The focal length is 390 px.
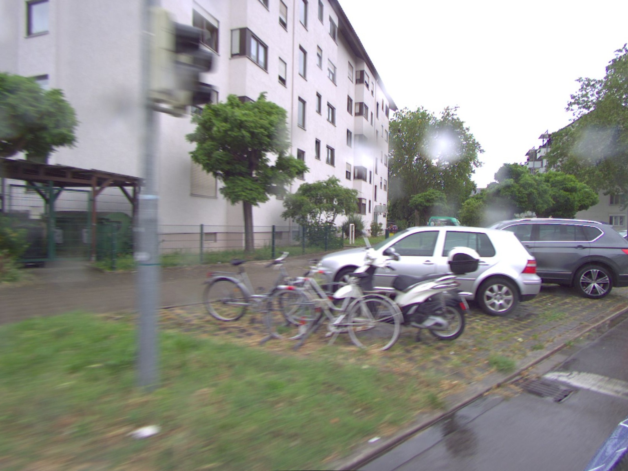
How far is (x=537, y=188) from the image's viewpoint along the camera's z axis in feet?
72.9

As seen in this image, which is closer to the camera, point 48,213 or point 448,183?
point 48,213

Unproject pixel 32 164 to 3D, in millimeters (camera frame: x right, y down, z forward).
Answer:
(-10792, -2628, 15072)

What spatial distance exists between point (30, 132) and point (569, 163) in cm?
4990

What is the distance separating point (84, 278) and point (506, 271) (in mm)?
8391

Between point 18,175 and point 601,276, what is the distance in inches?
529

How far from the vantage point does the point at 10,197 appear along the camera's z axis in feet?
30.7

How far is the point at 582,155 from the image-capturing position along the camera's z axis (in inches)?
1665

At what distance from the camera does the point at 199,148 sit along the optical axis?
12.1 meters

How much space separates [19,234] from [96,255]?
6.76ft

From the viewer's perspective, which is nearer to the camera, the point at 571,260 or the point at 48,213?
the point at 571,260

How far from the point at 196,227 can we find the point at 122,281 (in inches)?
258

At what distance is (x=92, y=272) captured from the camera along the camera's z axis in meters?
9.45

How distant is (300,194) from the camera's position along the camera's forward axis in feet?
60.5

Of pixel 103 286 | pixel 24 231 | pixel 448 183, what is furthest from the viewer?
pixel 448 183

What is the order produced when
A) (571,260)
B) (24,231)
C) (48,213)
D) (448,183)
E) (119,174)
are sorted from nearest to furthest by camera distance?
(571,260) < (24,231) < (119,174) < (48,213) < (448,183)

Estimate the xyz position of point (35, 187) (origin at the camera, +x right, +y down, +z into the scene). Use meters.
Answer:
(-8.96, -1.48, 12.65)

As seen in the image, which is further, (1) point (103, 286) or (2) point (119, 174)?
(2) point (119, 174)

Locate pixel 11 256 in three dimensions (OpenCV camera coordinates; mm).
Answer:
(-6578, 447, 8562)

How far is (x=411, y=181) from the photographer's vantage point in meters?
70.4

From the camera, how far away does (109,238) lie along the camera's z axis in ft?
37.1

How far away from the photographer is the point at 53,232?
1000 centimetres

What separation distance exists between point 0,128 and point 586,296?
526 inches
